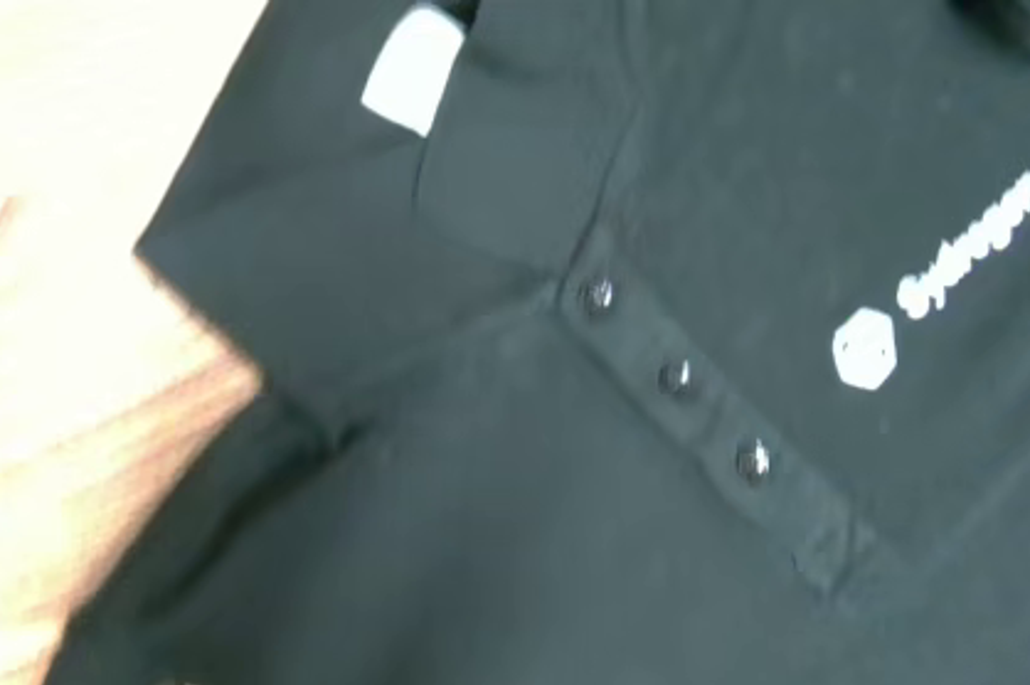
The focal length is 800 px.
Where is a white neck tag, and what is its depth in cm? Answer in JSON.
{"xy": [410, 72], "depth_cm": 24.8}
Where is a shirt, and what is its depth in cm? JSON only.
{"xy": [762, 343], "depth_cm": 27.1}
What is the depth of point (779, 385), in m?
0.273
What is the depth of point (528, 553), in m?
0.266
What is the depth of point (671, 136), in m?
0.260
